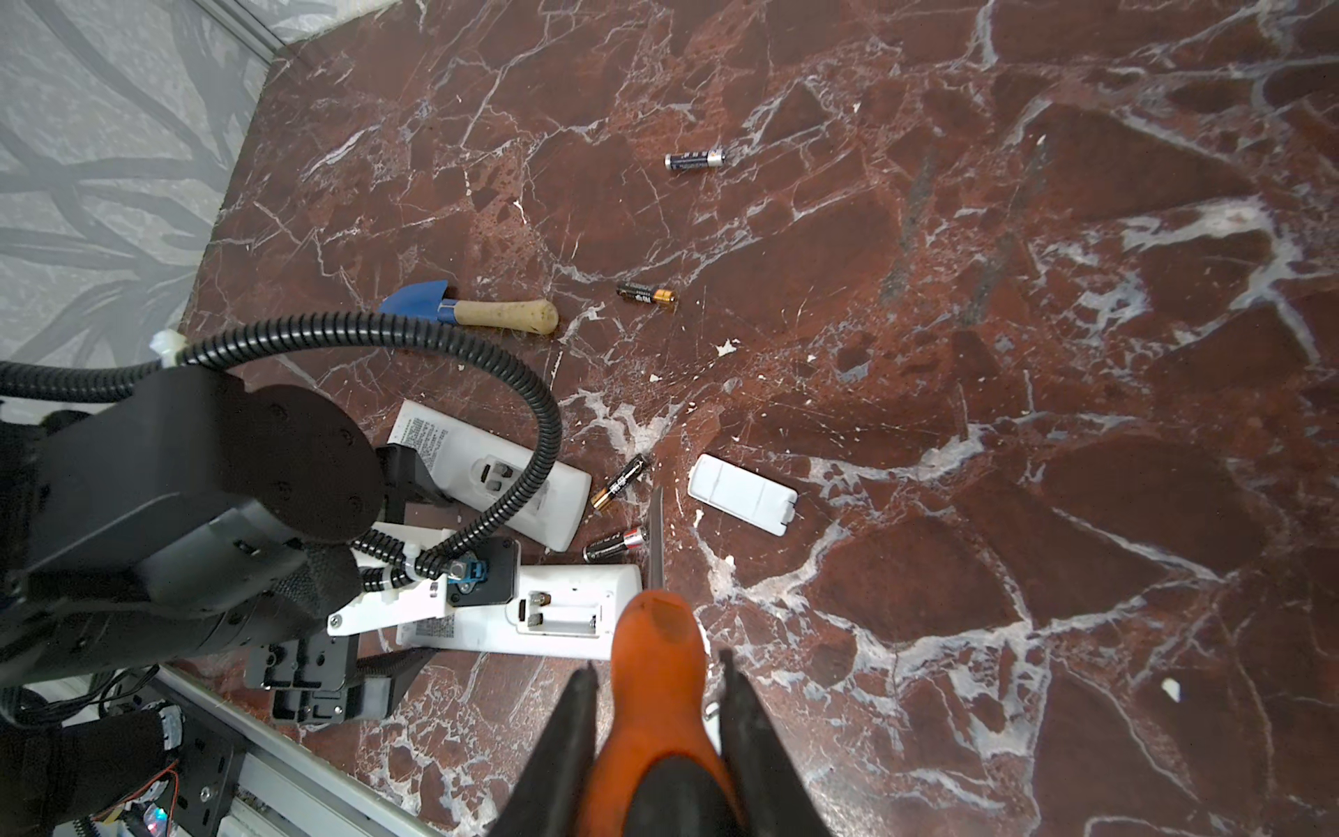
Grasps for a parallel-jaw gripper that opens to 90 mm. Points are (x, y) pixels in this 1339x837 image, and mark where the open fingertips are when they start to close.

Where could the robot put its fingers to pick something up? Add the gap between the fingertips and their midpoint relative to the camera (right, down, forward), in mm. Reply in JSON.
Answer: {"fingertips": [[642, 320], [653, 276]], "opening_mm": 31, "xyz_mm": [-4, -80, 326]}

